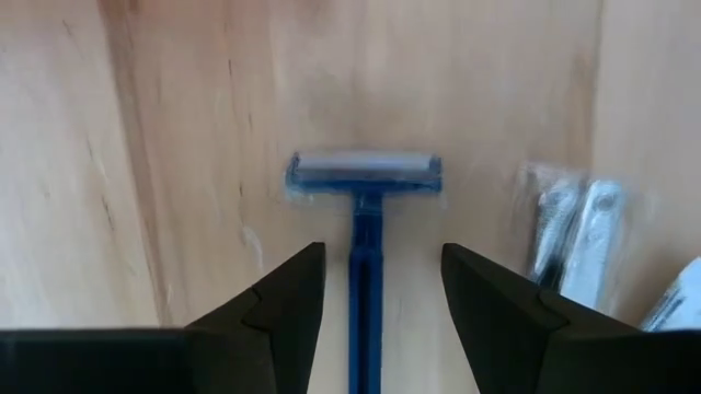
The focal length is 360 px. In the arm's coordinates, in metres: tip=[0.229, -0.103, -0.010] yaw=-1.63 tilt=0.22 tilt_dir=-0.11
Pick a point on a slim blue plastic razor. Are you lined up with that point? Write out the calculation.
Slim blue plastic razor: at (365, 208)
Going straight down, the gripper lands at: (386, 262)
Error right in the image ≈ -0.007 m
Error up in the image ≈ 0.017 m
Image right, in the arm's axes = (cos(yaw), sin(yaw)) = (cos(-1.63), sin(-1.63)) = (-0.059, -0.998)
Image up, in the arm's axes = (-sin(yaw), cos(yaw)) = (0.998, -0.059)
Move = error right · image right + error up · image up = -0.007 · (-0.059, -0.998) + 0.017 · (0.998, -0.059) = (0.017, 0.006) m
New position = tip + move = (0.229, -0.103) + (0.017, 0.006) = (0.246, -0.097) m
Distance to move = √(0.017² + 0.006²) = 0.018 m
Lined up (within 0.02 m)? 0.018 < 0.02, so yes
